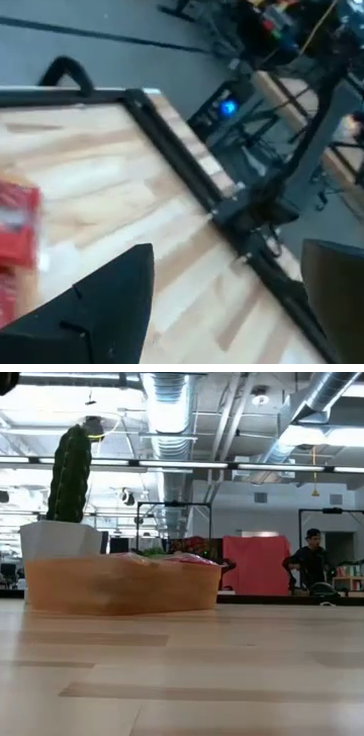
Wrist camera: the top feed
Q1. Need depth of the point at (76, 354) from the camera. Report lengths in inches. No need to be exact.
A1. roughly 2 in

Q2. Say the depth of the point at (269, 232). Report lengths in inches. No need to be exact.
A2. roughly 31 in

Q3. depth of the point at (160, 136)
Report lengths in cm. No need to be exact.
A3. roughly 88 cm

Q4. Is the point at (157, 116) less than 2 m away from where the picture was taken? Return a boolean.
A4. true

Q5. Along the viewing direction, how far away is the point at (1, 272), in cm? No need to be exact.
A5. roughly 36 cm

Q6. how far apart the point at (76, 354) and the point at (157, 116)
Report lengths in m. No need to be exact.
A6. roughly 0.88 m

